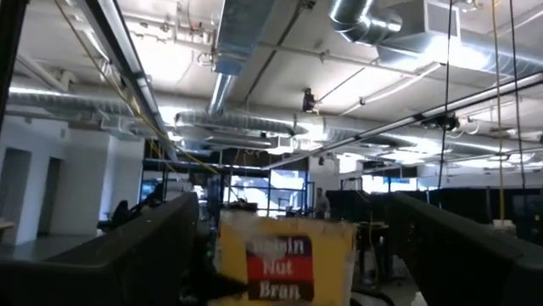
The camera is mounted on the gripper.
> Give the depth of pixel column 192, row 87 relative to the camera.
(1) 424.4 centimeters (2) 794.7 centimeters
(1) 424.4 centimeters
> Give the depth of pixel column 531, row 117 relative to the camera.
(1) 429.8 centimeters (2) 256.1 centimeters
(1) 429.8 centimeters
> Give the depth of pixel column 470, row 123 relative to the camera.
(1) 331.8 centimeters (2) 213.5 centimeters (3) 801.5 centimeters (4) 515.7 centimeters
(4) 515.7 centimeters
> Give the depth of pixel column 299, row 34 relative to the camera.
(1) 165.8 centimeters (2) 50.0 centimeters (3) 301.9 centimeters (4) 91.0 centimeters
(3) 301.9 centimeters
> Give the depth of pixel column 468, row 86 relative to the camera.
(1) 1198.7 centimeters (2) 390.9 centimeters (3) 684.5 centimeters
(2) 390.9 centimeters
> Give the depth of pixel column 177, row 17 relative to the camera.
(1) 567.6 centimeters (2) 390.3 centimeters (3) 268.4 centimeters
(3) 268.4 centimeters
